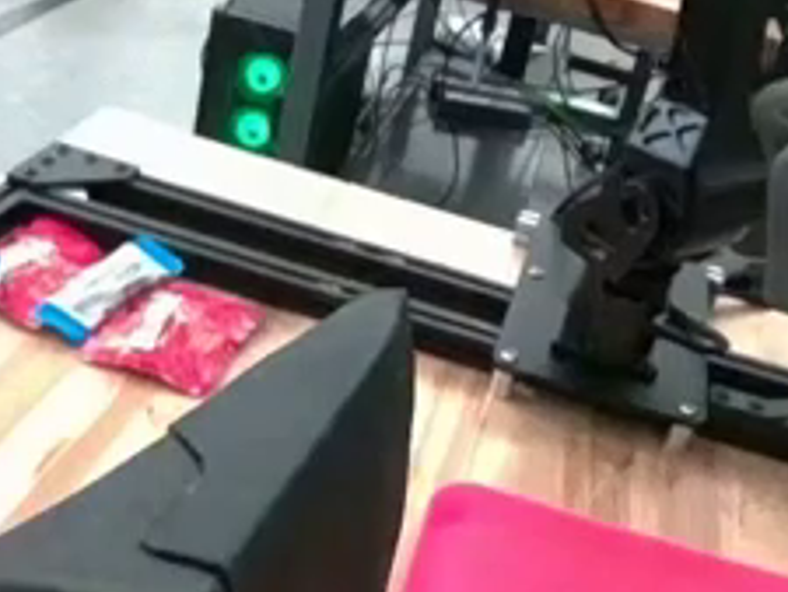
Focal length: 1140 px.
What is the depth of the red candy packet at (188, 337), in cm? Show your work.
Real span ≈ 7.2 cm
Edges: (114, 313), (237, 354)
Span in pixels = √((237 - 114)² + (354 - 313)²) = 130 px
Distance = focal length · real span / span in pixels = 1140 · 7.2 / 130 = 63.1 cm
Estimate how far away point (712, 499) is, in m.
0.612
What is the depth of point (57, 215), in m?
0.688
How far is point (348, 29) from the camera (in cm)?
204.7
